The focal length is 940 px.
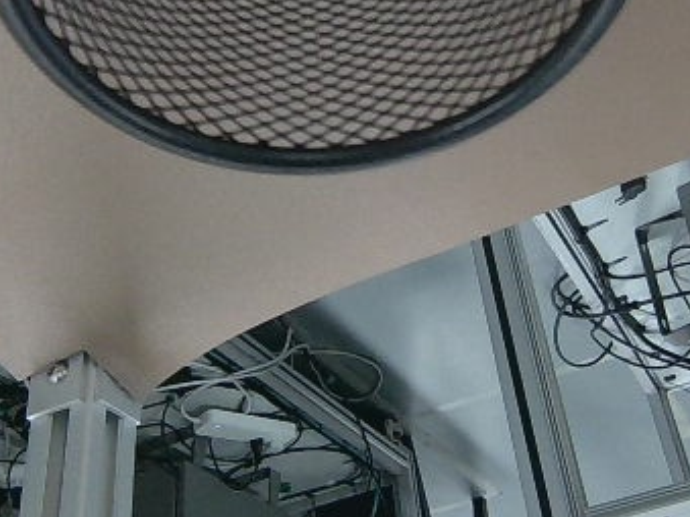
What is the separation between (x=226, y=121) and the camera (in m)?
0.17

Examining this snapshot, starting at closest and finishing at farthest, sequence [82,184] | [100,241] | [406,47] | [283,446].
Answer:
[406,47], [82,184], [100,241], [283,446]

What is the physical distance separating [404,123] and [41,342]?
26.5 cm

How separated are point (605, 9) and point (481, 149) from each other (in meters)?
0.18

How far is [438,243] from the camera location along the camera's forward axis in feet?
1.18

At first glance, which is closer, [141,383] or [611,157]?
[611,157]

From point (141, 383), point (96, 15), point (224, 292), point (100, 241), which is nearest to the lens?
point (96, 15)

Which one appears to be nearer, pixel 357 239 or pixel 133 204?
pixel 133 204

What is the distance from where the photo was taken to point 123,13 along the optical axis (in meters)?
0.16

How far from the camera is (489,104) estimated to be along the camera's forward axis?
0.16m

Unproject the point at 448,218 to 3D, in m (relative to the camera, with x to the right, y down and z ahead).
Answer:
(0.039, -0.015, 0.350)

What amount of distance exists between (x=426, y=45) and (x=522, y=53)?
0.075ft

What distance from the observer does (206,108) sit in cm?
16.7

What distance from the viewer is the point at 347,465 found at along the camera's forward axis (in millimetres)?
2430

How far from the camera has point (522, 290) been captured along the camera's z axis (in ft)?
3.65

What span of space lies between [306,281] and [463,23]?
0.684 feet

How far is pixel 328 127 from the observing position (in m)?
0.17

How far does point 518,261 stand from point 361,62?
98.4 centimetres

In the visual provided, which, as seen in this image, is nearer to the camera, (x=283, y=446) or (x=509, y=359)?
(x=509, y=359)

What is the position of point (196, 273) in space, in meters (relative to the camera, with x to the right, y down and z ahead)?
(-0.057, 0.006, 0.363)

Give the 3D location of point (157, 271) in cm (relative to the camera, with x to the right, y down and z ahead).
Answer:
(-7.1, 0.5, 36.0)

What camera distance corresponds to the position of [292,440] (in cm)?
222.4

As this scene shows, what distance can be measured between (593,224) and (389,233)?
1.38 meters
